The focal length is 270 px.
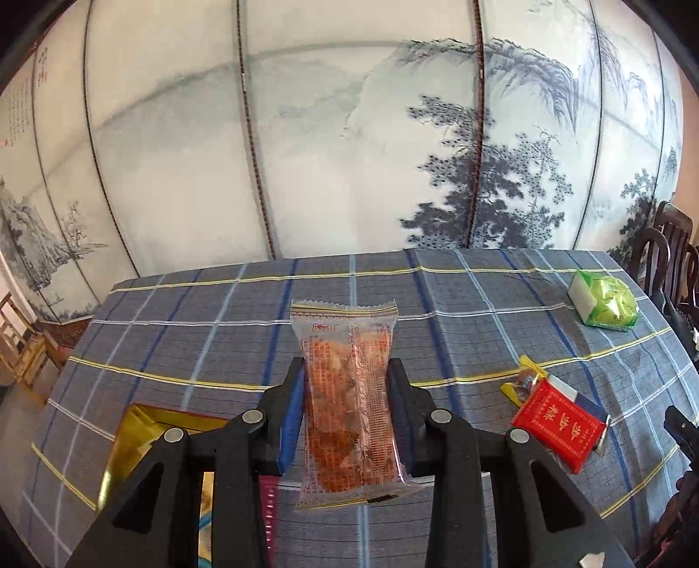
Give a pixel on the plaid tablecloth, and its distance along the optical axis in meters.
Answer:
(459, 314), 0.361 meters

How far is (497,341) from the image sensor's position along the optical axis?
1.042ft

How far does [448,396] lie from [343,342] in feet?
0.644

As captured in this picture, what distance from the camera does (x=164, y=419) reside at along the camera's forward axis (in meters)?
0.216

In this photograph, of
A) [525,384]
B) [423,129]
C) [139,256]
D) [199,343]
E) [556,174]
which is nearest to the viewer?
[525,384]

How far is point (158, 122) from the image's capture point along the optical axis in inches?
16.25

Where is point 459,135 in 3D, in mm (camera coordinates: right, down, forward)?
(242, -350, 470)

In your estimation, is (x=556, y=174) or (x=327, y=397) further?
(x=556, y=174)

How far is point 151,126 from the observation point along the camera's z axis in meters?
0.414

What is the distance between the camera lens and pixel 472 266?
0.454 metres

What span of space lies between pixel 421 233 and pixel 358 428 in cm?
59.2

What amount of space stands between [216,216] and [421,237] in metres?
0.514

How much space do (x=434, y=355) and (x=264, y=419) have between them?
10.81 inches

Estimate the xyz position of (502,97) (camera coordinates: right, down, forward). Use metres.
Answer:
(0.342, -0.440, 0.397)

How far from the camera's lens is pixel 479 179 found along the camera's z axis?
1.747ft

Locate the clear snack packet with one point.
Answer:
(350,393)

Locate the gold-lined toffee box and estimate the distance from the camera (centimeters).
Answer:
(144, 433), 21.6 centimeters

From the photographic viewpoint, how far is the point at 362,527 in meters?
0.168

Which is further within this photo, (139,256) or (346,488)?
(139,256)

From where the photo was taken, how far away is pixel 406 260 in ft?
1.561
